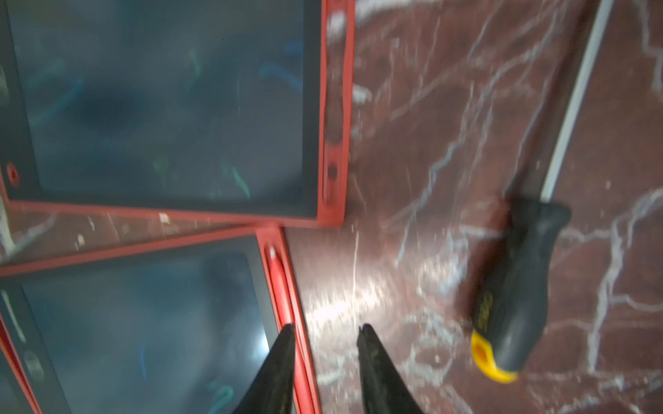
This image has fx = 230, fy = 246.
The camera's distance to pixel column 537, row 248 comes out to 108 mm.
Pixel column 498, row 345 is at a depth of 113 mm.
Ranking pixel column 436, row 367 and pixel column 386, row 113 by depth, the farther comes out as pixel column 436, row 367.
From the look of it, pixel column 348, row 297 is 142 mm from the camera.
